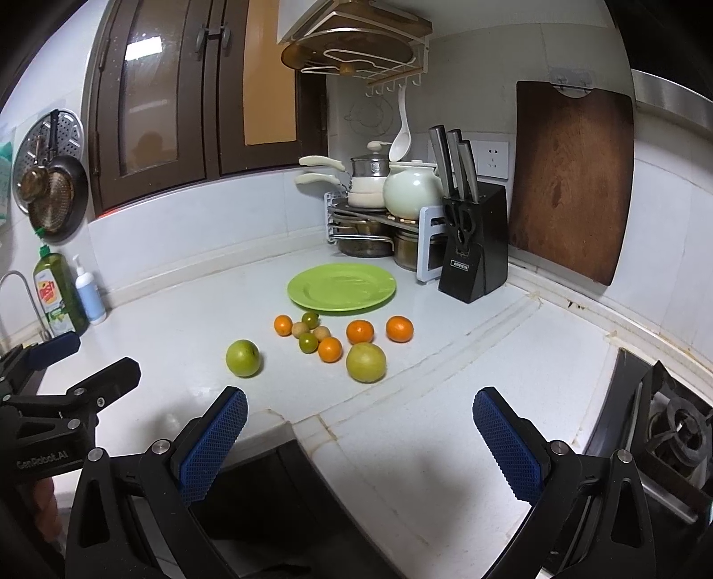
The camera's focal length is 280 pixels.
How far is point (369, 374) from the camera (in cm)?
32.7
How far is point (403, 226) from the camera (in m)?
0.56
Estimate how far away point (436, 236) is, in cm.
55.6
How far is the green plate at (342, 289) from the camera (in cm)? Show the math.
Real size ≈ 22.2 cm
Edges: (286, 287), (396, 287)
Apparent size = 396 − 286 = 110 px
Distance from the camera = focal length × real size / apparent size = 280 × 22.2 / 110 = 56.5 cm
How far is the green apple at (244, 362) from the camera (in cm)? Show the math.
Real size ≈ 5.2 cm
Edges: (234, 341), (252, 377)
Apparent size = √((252 − 234)² + (377 − 341)²) = 40 px
Distance from the camera = focal length × real size / apparent size = 280 × 5.2 / 40 = 36.4 cm
